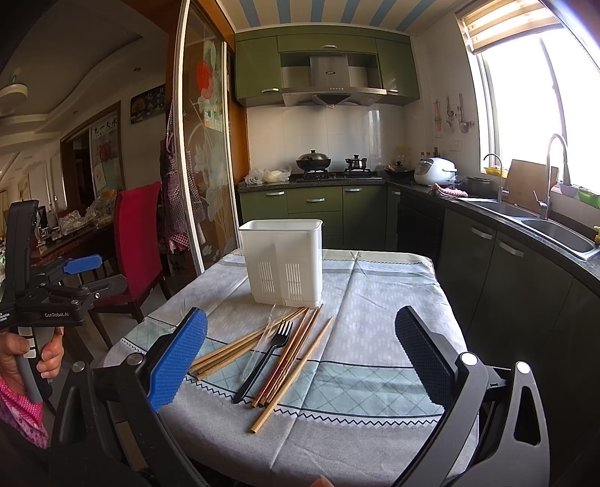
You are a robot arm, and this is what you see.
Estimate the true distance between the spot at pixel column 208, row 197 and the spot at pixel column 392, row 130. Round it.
Around 7 ft.
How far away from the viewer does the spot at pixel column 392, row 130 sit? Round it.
Somewhere near 7 ft.
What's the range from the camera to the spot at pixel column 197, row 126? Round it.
Depth: 4 ft.
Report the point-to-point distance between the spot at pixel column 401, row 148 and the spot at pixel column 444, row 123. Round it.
Approximately 2 ft.
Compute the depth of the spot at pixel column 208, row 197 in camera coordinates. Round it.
Roughly 4 ft from the viewpoint.
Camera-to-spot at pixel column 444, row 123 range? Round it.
It's about 5 ft away.
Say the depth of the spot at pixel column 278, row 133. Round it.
7 ft, roughly.
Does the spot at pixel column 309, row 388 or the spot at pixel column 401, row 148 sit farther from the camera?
I think the spot at pixel column 401, row 148.
